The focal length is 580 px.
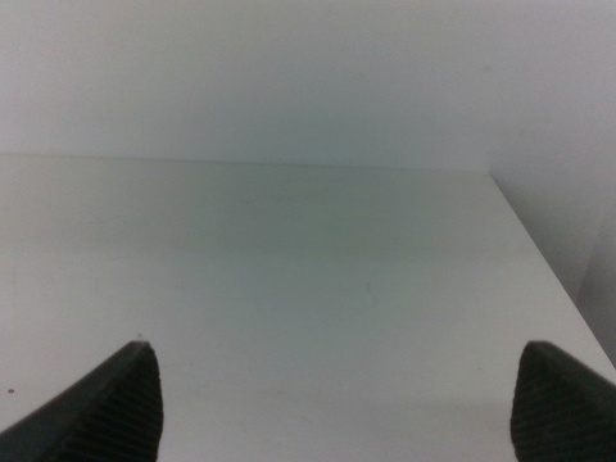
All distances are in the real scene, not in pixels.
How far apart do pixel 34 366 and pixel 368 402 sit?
0.20 metres

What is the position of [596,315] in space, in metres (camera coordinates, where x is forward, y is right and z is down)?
(0.693, 0.340, 0.099)

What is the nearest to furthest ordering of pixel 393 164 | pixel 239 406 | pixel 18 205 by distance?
pixel 239 406 < pixel 18 205 < pixel 393 164

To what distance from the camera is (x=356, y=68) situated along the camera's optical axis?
58.9cm

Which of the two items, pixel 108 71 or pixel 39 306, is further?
pixel 108 71

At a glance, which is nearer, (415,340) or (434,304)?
(415,340)

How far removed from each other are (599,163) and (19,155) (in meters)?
0.64

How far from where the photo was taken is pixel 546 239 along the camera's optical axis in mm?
695

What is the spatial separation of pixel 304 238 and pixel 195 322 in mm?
144

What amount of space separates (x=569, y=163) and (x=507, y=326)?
31.9cm

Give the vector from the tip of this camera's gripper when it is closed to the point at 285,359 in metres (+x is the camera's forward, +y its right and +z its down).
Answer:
(0.241, -0.020, 0.048)

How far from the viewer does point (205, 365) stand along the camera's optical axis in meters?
0.35

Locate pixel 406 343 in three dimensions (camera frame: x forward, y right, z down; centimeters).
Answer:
(37.9, 6.4, 7.3)

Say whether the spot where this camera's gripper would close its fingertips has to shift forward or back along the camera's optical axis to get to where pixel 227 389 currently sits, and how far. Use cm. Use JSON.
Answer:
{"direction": "forward", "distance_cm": 21.6}

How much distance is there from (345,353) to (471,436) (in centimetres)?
9.1

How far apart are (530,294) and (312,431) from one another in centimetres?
21.6

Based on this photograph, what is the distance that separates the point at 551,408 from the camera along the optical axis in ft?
0.34

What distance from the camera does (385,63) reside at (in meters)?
0.59

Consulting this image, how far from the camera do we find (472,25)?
0.57 metres

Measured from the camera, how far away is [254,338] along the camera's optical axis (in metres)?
0.38

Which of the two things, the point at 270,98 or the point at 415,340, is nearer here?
the point at 415,340

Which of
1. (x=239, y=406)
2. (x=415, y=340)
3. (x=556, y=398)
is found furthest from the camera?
(x=415, y=340)

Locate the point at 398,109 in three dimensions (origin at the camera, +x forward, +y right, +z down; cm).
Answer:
(61.1, 9.5, -12.7)

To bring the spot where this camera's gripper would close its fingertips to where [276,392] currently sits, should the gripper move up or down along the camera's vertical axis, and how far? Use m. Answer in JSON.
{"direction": "down", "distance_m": 0.061}

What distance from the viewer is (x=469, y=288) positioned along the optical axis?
44.0 centimetres

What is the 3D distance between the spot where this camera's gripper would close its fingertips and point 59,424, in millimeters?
55

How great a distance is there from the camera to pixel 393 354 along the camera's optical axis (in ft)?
1.21
